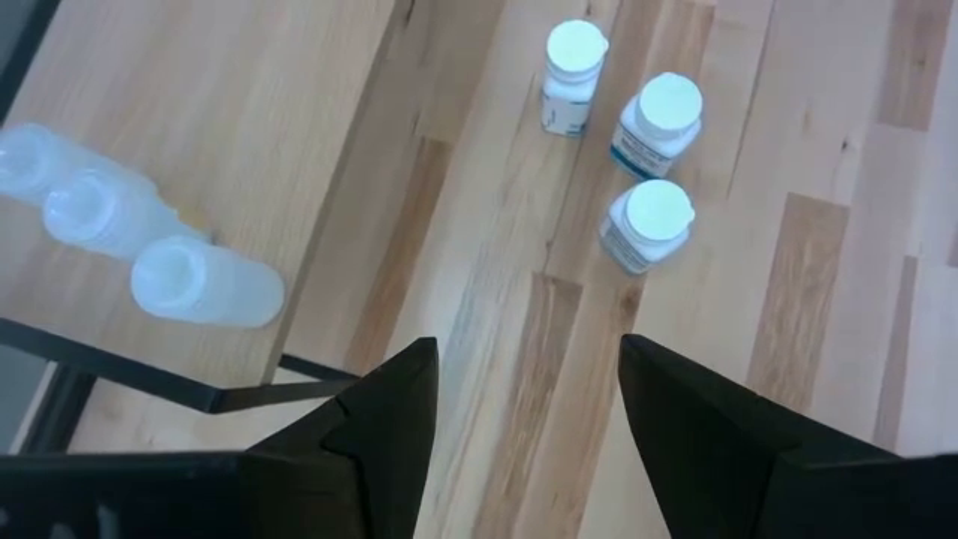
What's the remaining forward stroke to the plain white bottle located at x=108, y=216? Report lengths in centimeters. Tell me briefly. 9.0 centimetres in the pointing direction.
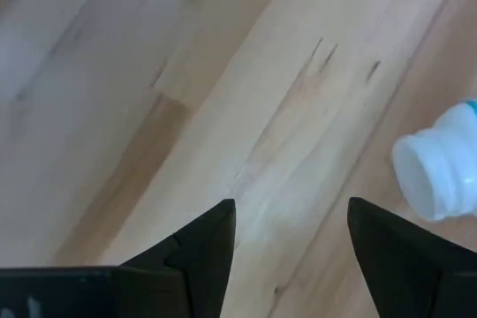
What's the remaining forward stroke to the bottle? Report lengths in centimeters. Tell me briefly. 0.6 centimetres in the pointing direction.
